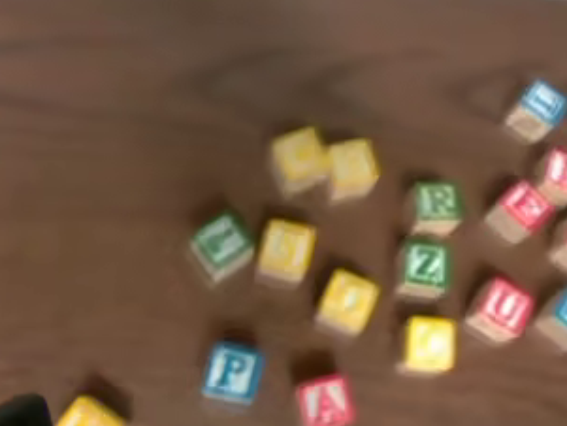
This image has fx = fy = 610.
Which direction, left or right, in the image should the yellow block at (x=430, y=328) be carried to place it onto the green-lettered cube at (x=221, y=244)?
left
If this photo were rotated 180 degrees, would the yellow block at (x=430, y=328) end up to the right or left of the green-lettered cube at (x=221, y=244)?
left
